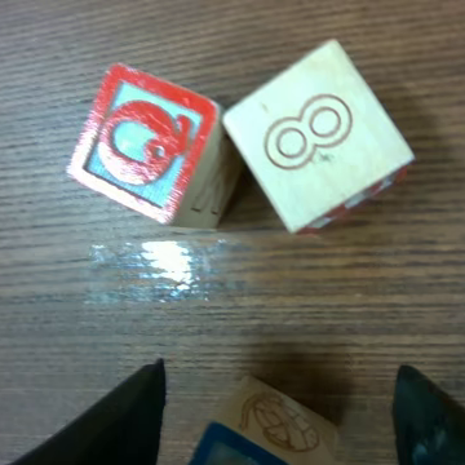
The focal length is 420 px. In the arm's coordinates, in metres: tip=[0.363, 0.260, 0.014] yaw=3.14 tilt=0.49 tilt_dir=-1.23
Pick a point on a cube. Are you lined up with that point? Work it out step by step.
Cube: at (324, 149)
Spot straight below the gripper: (292, 359)
Error right in the picture: about 0.012 m
Error up in the picture: about 0.051 m
Picture right, in the arm's axes = (cos(yaw), sin(yaw)) = (cos(3.14), sin(3.14)) = (-1.000, 0.002)
Picture up, in the arm's axes = (-sin(yaw), cos(yaw)) = (-0.002, -1.000)
Move = error right * picture right + error up * picture up = 0.012 * (-1.000, 0.002) + 0.051 * (-0.002, -1.000) = (-0.012, -0.051) m
Goal = tip + move = (0.363, 0.260) + (-0.012, -0.051) = (0.351, 0.209) m
Distance to move = sqrt((-0.012)^2 + (-0.051)^2) = 0.052 m
Lined up (within 0.02 m)? 0.052 >= 0.02, so no
